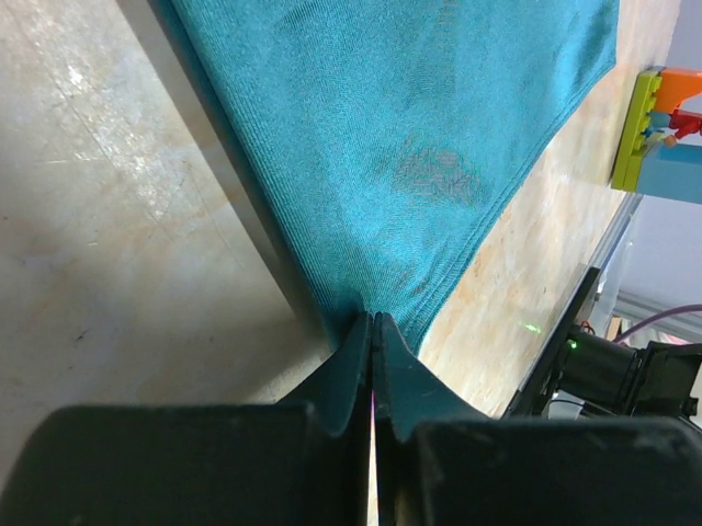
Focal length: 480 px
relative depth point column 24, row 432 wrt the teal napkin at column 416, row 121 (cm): -6
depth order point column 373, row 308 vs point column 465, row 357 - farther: point column 465, row 357
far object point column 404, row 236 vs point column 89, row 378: point column 404, row 236
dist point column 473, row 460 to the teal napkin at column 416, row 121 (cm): 12
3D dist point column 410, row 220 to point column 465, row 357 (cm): 13
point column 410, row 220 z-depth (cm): 15
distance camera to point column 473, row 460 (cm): 3
